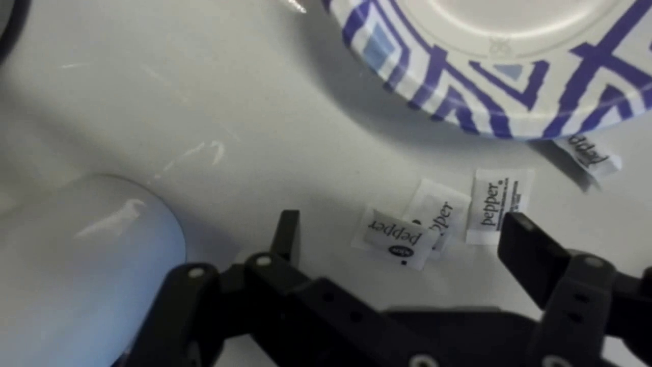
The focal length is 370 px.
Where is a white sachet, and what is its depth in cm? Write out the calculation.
Pixel: (501, 185)
Opposite edges: (472, 202), (524, 210)
Apparent size = √((524 − 472)² + (210 − 202)²) = 53 px
True size ≈ 2.5 cm
Distance from the camera = focal length × true size / apparent size = 370 × 2.5 / 53 = 17.5 cm
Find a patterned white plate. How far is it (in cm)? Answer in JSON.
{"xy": [521, 69], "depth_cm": 14.0}
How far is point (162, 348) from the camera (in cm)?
8.0
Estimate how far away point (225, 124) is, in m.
0.170
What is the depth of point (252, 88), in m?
0.163
